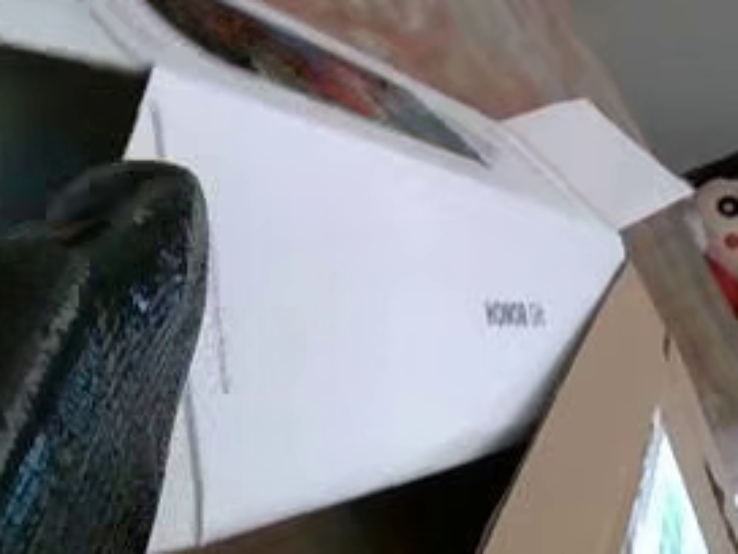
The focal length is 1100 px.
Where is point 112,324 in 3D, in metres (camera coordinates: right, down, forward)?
(-0.017, 0.003, 0.074)

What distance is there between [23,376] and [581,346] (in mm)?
214

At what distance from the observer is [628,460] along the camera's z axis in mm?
258

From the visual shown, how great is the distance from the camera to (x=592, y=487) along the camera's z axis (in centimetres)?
22.2

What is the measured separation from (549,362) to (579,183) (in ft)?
0.47

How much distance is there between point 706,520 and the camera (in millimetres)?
311

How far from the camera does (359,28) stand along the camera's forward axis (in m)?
0.35

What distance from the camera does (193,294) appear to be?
0.10 meters

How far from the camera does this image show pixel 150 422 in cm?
8.4

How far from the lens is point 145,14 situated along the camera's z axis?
0.14 metres

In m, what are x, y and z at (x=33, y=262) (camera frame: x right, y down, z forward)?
(-0.022, -0.001, 0.074)

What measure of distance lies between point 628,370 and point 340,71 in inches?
5.15

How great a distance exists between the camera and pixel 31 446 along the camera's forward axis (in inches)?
2.49

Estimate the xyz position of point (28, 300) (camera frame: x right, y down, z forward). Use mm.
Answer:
(-21, 1, 70)

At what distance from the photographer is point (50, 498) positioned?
65mm
